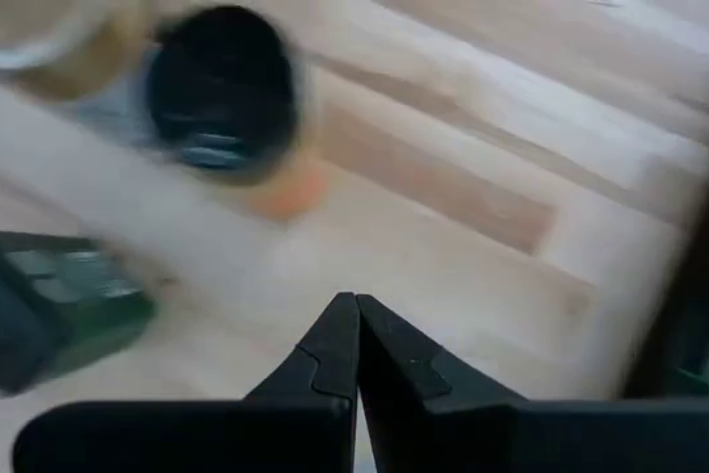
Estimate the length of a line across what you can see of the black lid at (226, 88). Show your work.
Real size ≈ 3.9 cm
Opposite edges: (148, 97), (293, 82)
Size in pixels = √((293 − 148)² + (97 − 82)²) = 146 px
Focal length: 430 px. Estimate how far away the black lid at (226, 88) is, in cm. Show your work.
Distance = focal length × real size ÷ size in pixels = 430 × 3.9 ÷ 146 = 11.5 cm
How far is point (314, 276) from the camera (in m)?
0.219
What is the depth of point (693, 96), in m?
0.216
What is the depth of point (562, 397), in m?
0.212
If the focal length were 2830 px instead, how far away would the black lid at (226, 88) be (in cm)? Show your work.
Distance = focal length × real size ÷ size in pixels = 2830 × 3.9 ÷ 146 = 75.6 cm
